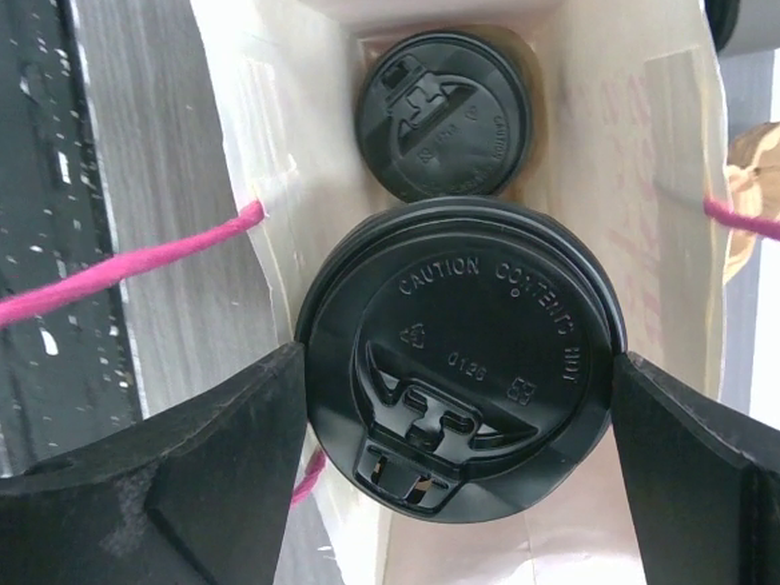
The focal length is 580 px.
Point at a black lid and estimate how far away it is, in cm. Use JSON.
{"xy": [460, 325], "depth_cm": 14.1}
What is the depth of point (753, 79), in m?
0.664
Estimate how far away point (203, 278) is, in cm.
34.0
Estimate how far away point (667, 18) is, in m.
0.162
